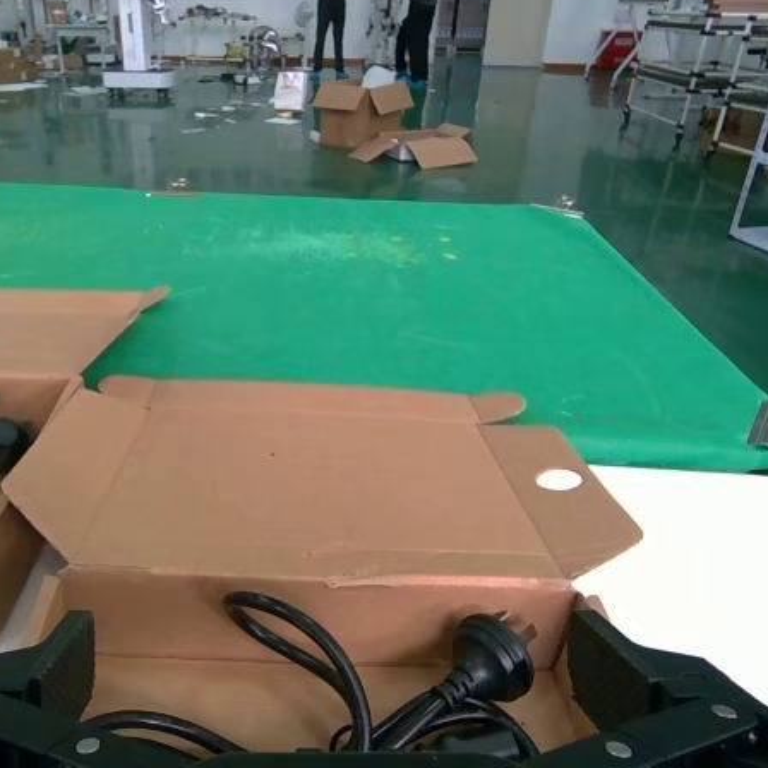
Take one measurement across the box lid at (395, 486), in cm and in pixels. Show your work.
True span ≈ 31.2 cm
Edges: (15, 469), (609, 496)
Span in the image = sqrt((609 - 15)^2 + (496 - 469)^2) = 595 px
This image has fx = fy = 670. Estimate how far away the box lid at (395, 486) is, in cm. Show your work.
Depth = focal length * true span / span in the image = 670 * 31.2 / 595 = 35.1 cm
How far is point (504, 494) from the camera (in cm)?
36.9
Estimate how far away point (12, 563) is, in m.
0.346
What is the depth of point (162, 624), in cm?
31.6
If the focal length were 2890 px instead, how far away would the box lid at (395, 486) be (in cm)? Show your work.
Depth = focal length * true span / span in the image = 2890 * 31.2 / 595 = 151.5 cm
